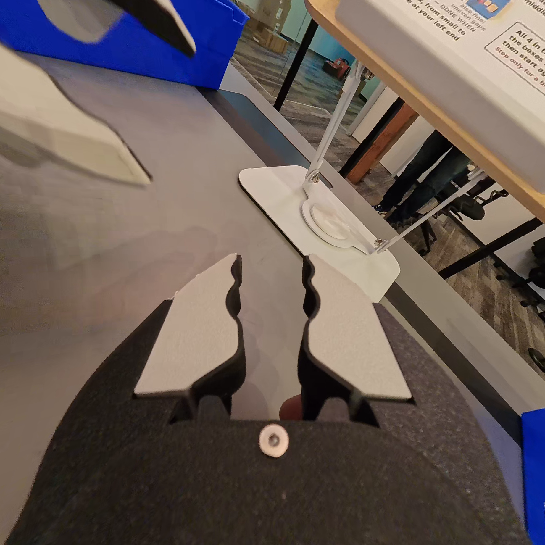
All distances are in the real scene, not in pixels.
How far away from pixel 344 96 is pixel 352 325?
25.6 centimetres

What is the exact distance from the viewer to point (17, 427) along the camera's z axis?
101 mm

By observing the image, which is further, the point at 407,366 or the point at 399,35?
the point at 399,35

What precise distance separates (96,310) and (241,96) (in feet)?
1.560

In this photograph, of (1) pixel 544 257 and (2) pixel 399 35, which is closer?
(2) pixel 399 35

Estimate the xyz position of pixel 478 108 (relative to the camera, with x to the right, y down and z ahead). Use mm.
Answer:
(139, -111, 163)

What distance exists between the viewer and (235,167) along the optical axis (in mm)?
301

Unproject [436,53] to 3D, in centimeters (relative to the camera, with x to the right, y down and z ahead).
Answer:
(11.2, -14.9, 16.5)

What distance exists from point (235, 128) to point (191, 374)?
0.388 meters

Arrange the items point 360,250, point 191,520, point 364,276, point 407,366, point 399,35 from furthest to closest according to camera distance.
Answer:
1. point 360,250
2. point 364,276
3. point 399,35
4. point 407,366
5. point 191,520

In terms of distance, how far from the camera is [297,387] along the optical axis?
0.566ft

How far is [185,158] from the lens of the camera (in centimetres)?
26.5

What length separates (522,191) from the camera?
6.58 inches

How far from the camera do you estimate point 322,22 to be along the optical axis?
0.212m

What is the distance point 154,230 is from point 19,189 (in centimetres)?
8.3

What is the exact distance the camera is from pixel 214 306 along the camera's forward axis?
8.9cm

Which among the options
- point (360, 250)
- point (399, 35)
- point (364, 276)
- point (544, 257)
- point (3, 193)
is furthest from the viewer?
point (544, 257)

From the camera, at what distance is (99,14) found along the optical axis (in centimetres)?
12.3

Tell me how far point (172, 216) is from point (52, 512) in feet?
0.648

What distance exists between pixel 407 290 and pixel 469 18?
26.4 cm

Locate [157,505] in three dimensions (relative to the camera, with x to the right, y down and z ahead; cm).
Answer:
(-2.0, 4.0, 4.0)

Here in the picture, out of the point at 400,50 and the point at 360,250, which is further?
the point at 360,250

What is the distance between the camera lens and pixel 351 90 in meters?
0.241
